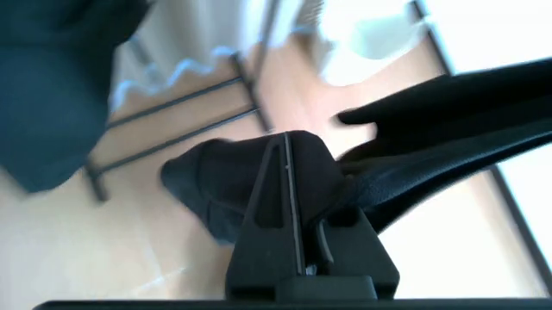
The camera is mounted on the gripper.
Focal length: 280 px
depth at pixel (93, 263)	44 inches
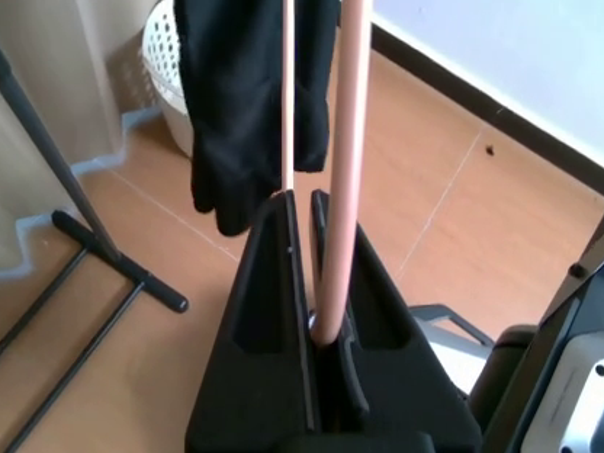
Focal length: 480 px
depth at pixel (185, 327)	45 inches
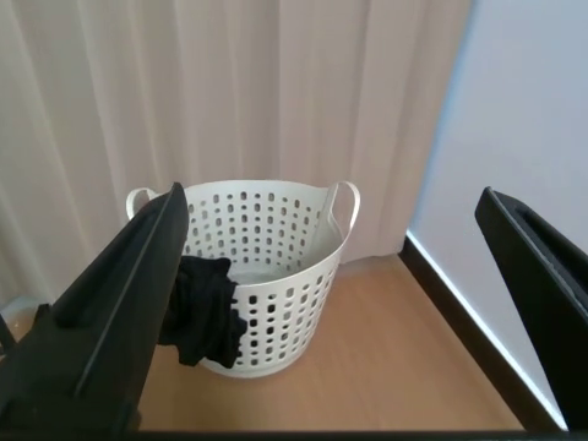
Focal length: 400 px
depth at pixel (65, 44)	28 inches
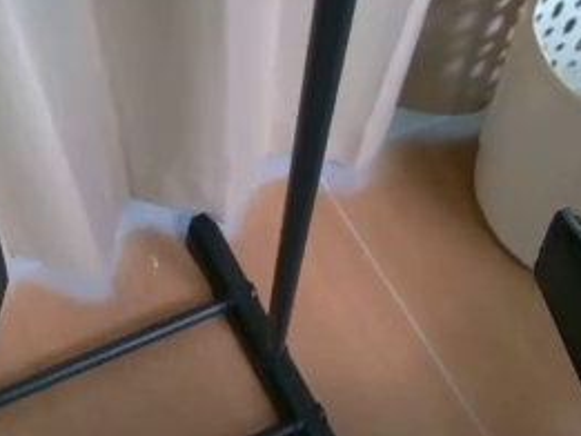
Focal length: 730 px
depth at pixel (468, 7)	35 inches
